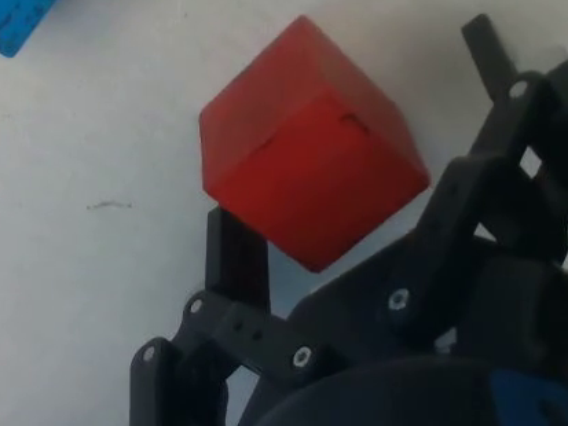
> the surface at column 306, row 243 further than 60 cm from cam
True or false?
false
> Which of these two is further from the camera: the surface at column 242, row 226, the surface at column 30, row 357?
surface at column 30, row 357
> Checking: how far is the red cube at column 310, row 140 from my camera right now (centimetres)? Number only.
23.7
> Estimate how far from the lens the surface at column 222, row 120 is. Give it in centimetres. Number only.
26.5
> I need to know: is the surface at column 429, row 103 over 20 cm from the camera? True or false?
true
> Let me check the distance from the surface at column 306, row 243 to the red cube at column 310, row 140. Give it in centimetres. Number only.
3.7
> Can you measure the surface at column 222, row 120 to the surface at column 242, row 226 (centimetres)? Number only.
3.6
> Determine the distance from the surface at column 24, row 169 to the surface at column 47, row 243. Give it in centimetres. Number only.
3.3
